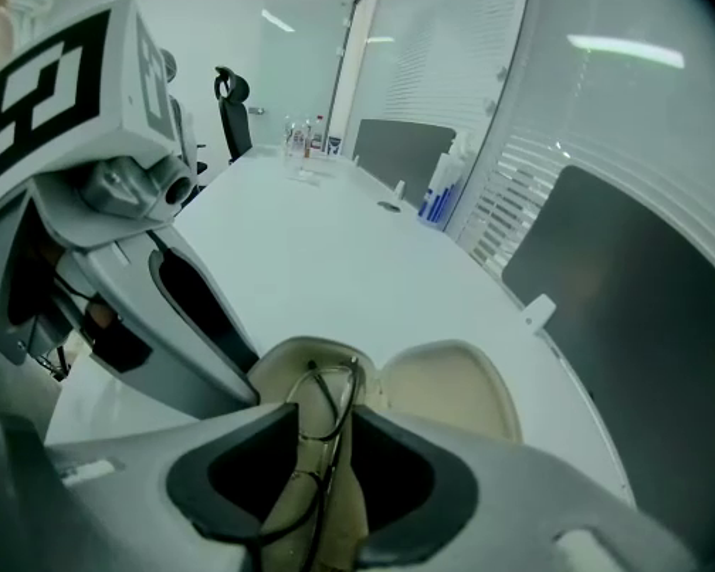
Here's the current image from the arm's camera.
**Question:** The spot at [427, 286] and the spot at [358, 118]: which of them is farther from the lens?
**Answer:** The spot at [358, 118]

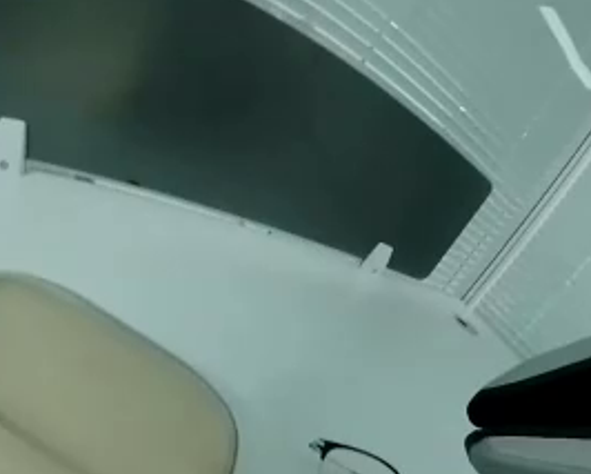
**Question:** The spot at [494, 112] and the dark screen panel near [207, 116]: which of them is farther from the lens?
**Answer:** The spot at [494, 112]

